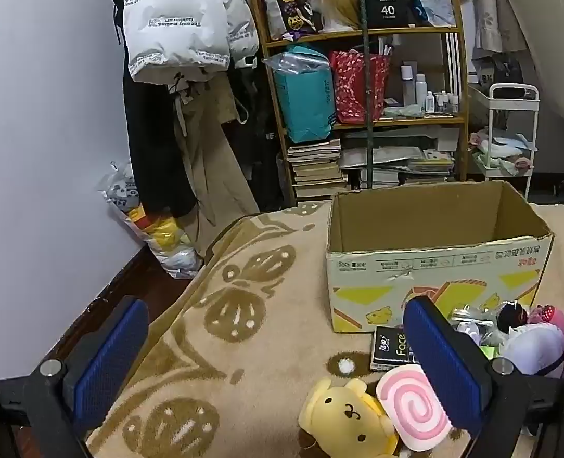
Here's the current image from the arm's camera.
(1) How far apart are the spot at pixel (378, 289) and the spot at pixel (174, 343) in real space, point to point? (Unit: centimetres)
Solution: I get 27.1 cm.
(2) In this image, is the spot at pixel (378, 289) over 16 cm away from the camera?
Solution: Yes.
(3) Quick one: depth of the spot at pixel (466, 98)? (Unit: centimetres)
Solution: 90.2 cm, roughly.
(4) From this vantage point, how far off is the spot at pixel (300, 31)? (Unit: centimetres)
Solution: It's roughly 93.2 cm from the lens.
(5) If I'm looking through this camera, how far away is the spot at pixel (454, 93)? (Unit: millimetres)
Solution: 1028 mm or so.
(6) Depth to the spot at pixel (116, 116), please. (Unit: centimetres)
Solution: I'd estimate 107.0 cm.
